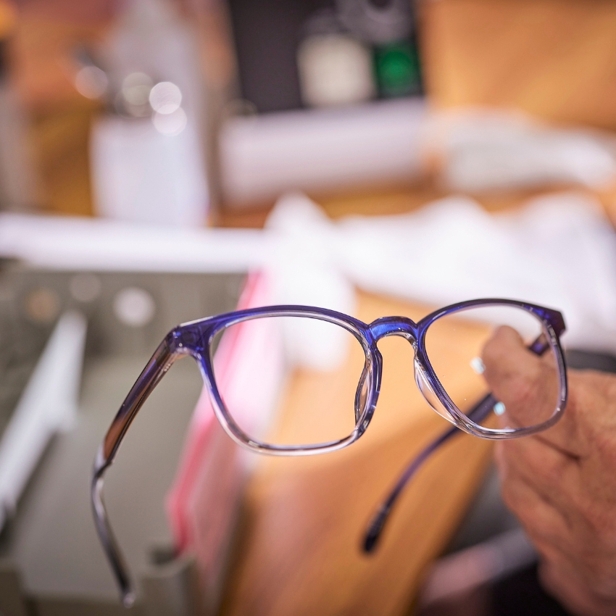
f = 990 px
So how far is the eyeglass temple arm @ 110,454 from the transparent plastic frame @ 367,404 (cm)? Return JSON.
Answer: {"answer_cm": 8.6}
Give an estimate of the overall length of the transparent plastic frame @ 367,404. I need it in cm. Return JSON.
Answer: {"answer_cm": 15.4}
